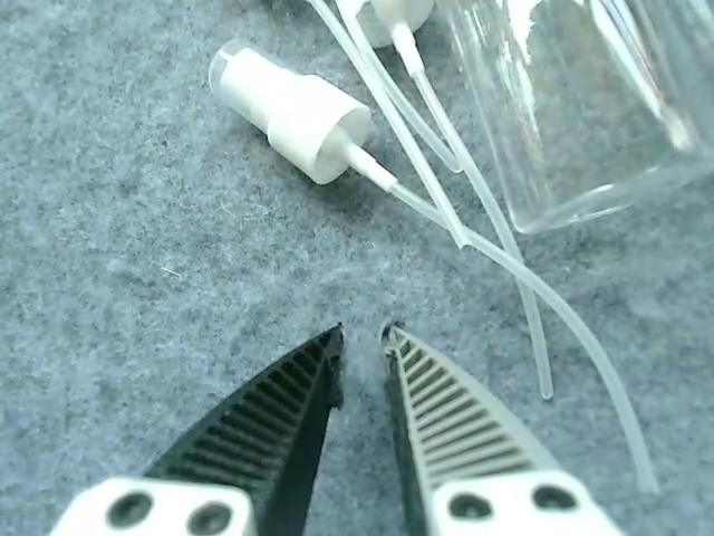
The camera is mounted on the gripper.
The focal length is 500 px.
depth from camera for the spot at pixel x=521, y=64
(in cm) The spot at pixel x=521, y=64 sits about 13.4 cm away.
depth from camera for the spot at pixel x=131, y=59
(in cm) The spot at pixel x=131, y=59 sits about 15.7 cm away.
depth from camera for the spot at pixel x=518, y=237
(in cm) The spot at pixel x=518, y=237 sits about 13.2 cm away.
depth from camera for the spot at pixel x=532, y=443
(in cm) The spot at pixel x=532, y=443 sits about 8.7 cm away.
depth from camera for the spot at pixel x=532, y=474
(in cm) The spot at pixel x=532, y=474 sits about 7.8 cm away.
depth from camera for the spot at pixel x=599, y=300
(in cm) The spot at pixel x=599, y=300 sits about 12.7 cm away.
